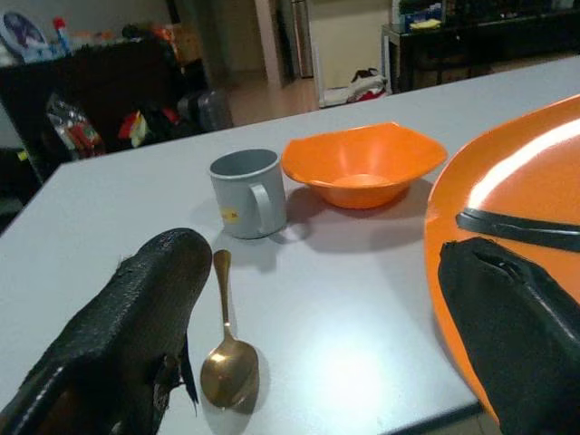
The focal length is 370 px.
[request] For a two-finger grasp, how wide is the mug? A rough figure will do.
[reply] About 7cm across.
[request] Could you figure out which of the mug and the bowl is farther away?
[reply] The bowl, by depth.
